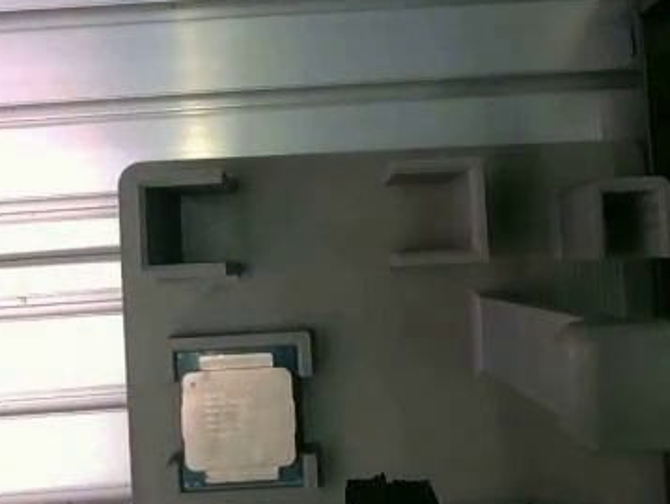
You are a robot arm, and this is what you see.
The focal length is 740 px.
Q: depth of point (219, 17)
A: Roughly 30.6 centimetres from the viewpoint.
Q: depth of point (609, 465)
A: Roughly 30.3 centimetres from the viewpoint.
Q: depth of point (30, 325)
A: Roughly 30.5 centimetres from the viewpoint.
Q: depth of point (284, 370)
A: Roughly 28.7 centimetres from the viewpoint.
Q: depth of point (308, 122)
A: Roughly 30.6 centimetres from the viewpoint.
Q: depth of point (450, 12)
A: Roughly 30.7 centimetres from the viewpoint.
